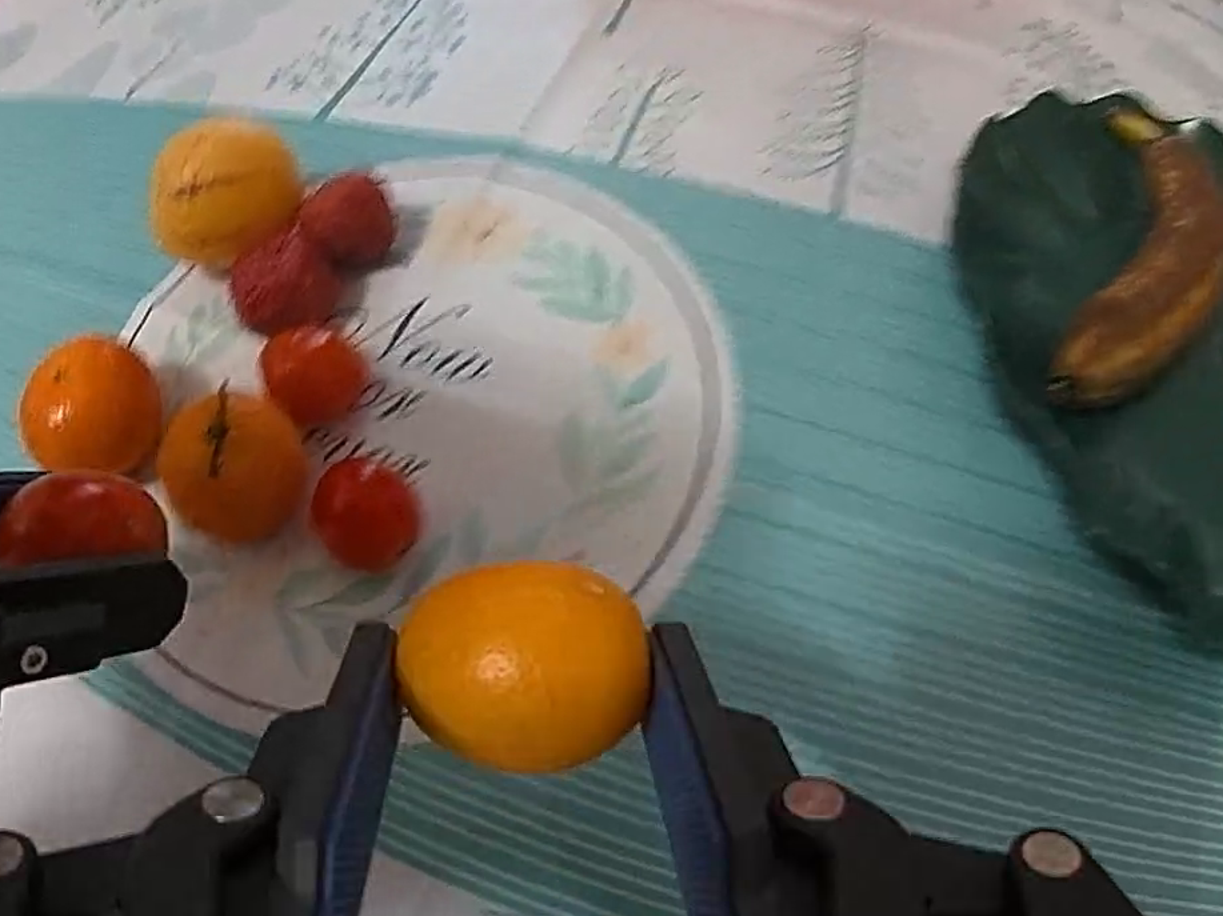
1. If a grasp were aimed at the exact centre of this view, on which side of the gripper would the brown banana be, right or left?
Right.
2. Which way should the camera pan to bring the brown banana to the centre of the view, left or right?
Right.
3. In a depth image where larger numbers mean farther from the camera, which would have the smaller value, the orange at (519,660) or the brown banana?
The orange.
4. A horizontal line sweeps down the photo from the top edge. Which of the brown banana or the orange at (519,660) does it touch first?
The brown banana.
5. Zoomed in at the bottom of this image and scrolling up, which of the brown banana or the orange at (519,660) comes into view first?
The orange.
